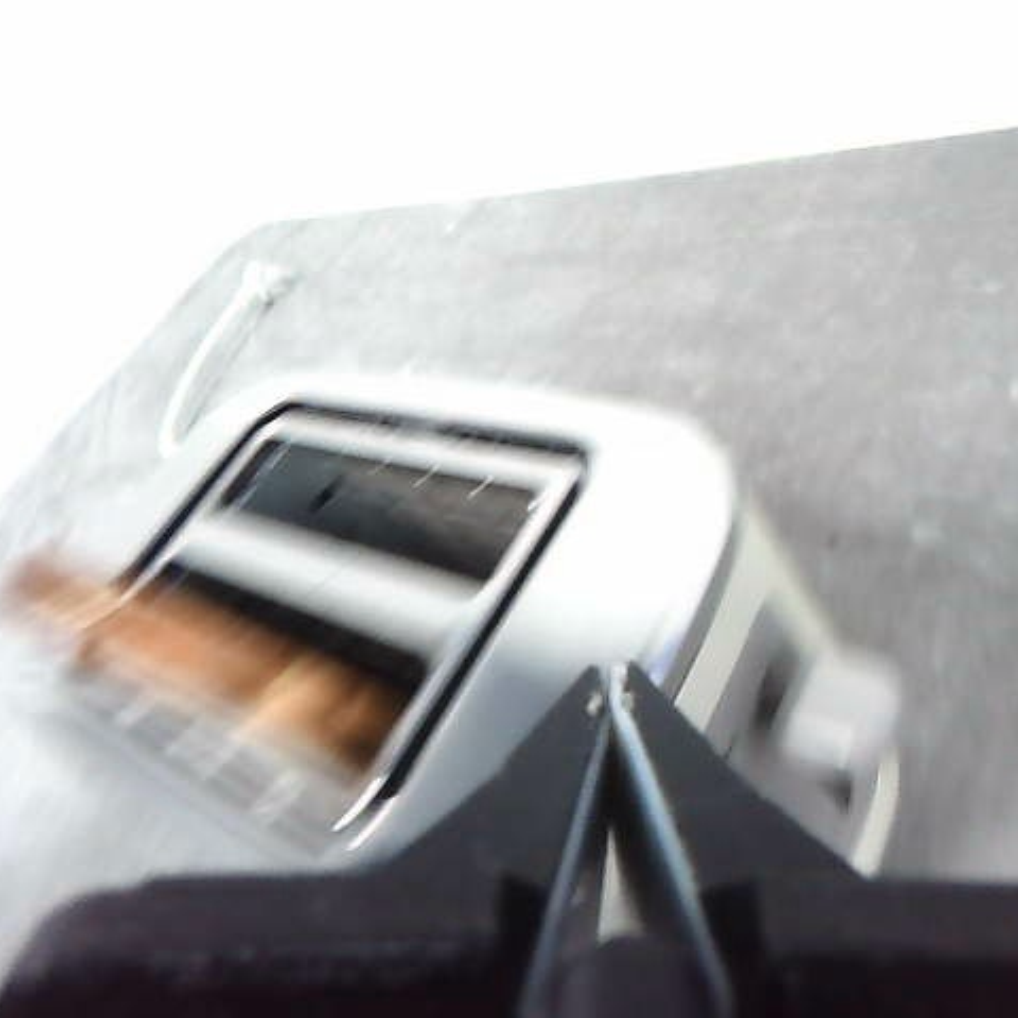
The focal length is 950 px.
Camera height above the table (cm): 34
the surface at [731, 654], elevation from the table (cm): 16
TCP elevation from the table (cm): 24
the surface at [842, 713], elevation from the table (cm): 13
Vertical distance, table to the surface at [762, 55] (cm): 7
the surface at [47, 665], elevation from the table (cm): 18
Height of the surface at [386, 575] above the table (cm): 18
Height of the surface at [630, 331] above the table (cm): 0
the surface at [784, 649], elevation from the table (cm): 14
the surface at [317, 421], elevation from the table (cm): 18
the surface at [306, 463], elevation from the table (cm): 17
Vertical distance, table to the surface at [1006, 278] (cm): 0
